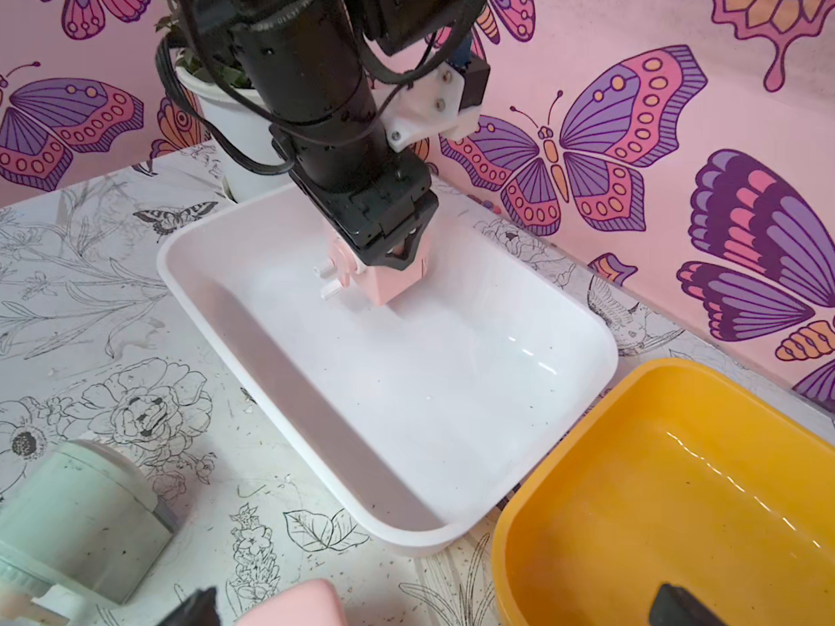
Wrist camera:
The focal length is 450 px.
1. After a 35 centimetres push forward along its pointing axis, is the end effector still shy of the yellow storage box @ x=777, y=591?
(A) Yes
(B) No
B
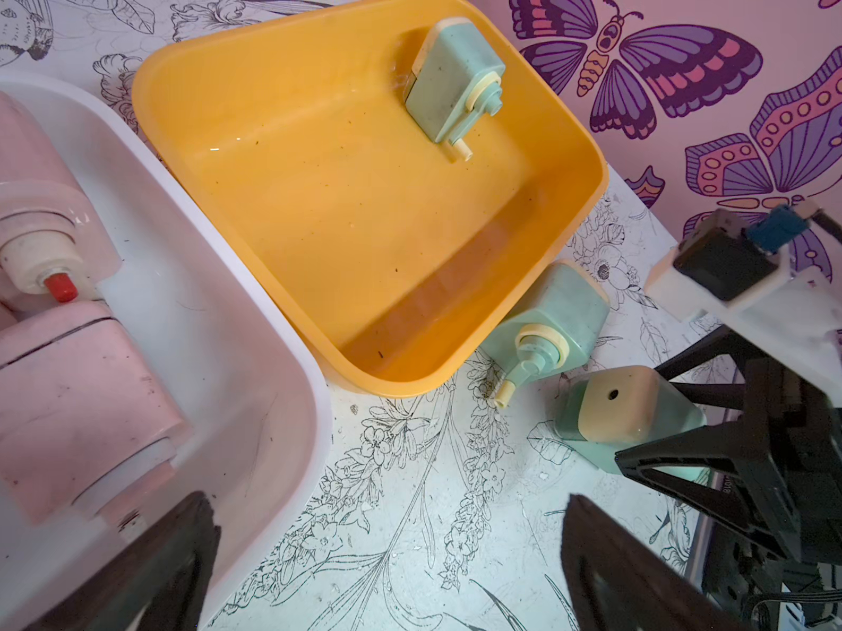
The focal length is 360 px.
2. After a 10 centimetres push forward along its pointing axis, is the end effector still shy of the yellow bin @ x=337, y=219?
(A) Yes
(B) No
A
